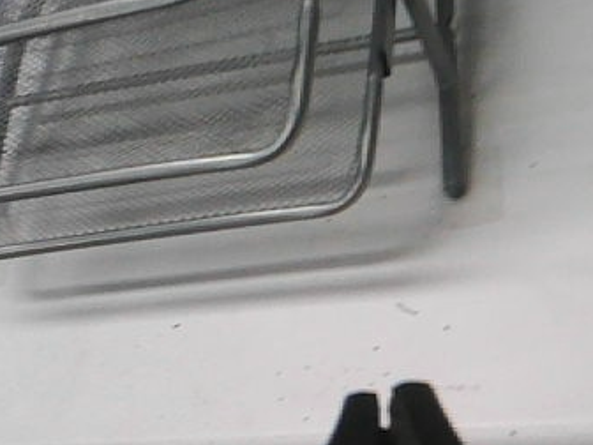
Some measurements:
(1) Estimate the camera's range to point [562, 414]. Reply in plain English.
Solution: It's roughly 32.3 cm from the lens.
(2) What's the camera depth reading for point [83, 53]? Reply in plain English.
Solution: The camera is 53.7 cm from point [83, 53].
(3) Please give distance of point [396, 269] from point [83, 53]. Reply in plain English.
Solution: It's about 25.9 cm.
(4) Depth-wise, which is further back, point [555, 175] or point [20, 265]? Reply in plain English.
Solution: The more distant is point [20, 265].
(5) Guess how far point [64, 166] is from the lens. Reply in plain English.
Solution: Its depth is about 50.0 cm.
